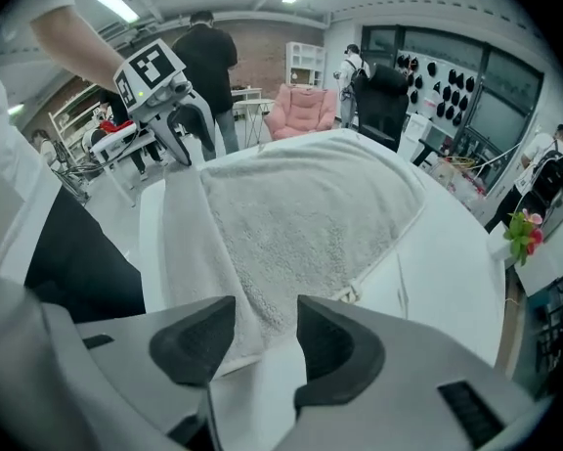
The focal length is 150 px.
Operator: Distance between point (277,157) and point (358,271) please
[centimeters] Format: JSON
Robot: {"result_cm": 27.7}
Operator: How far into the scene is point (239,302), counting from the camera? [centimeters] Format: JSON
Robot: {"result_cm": 13.4}
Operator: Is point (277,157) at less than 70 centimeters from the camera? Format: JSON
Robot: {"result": true}
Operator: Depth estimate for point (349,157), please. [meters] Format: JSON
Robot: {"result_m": 0.342}
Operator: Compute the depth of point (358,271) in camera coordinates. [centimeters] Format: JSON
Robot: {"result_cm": 16.7}
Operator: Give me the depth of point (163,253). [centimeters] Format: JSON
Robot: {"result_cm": 16.4}
